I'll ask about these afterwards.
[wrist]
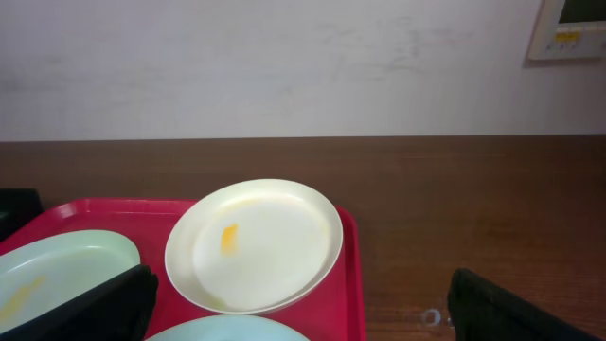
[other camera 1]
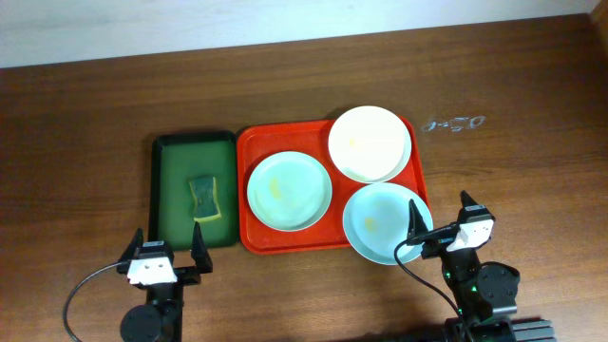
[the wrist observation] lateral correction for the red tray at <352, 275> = Right
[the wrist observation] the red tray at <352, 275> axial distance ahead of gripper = 15.2 cm
